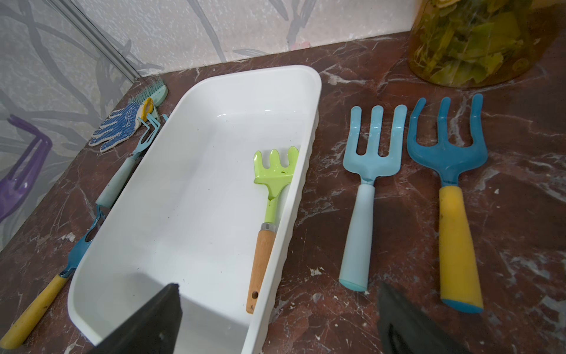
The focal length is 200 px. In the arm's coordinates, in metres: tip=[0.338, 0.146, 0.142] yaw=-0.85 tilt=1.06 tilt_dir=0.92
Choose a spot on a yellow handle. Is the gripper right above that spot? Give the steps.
Yellow handle: pixel (460, 291)
Spot straight below the gripper: (322, 303)
Gap right in the image ≈ 0.113 m
Gap up in the image ≈ 0.006 m
Image right, in the arm's axes = (cos(yaw), sin(yaw)) = (cos(-0.85), sin(-0.85)) = (0.660, -0.751)
Image up, in the arm's axes = (-sin(yaw), cos(yaw)) = (0.751, 0.660)
Move = gap right × image right + gap up × image up = 0.113 × (0.660, -0.751) + 0.006 × (0.751, 0.660) = (0.079, -0.081) m
Target = tip + move = (0.338, 0.146) + (0.079, -0.081) = (0.417, 0.065) m
Length of the move = √(0.079² + (-0.081)²) = 0.113 m
Lined up (within 0.02 m)? 0.113 ≥ 0.02, so no
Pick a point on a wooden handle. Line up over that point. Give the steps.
Wooden handle: pixel (266, 236)
Spot straight below the gripper: (322, 303)
Gap right in the image ≈ -0.054 m
Gap up in the image ≈ 0.062 m
Image right, in the arm's axes = (cos(yaw), sin(yaw)) = (cos(-0.85), sin(-0.85)) = (0.660, -0.751)
Image up, in the arm's axes = (-sin(yaw), cos(yaw)) = (0.751, 0.660)
Move = gap right × image right + gap up × image up = -0.054 × (0.660, -0.751) + 0.062 × (0.751, 0.660) = (0.011, 0.081) m
Target = tip + move = (0.338, 0.146) + (0.011, 0.081) = (0.349, 0.227) m
Length of the move = √(0.011² + 0.081²) = 0.082 m
Lined up before moving (within 0.02 m)? 0.082 ≥ 0.02, so no
